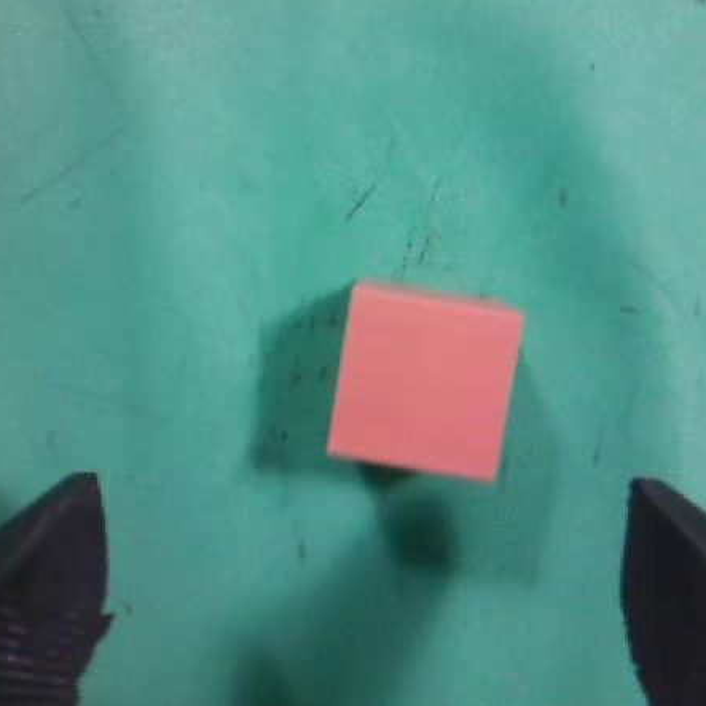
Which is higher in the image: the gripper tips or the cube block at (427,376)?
the cube block at (427,376)
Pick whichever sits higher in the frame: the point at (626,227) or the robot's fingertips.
the point at (626,227)
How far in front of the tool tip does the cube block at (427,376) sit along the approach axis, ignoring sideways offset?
22 mm
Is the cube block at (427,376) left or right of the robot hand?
right
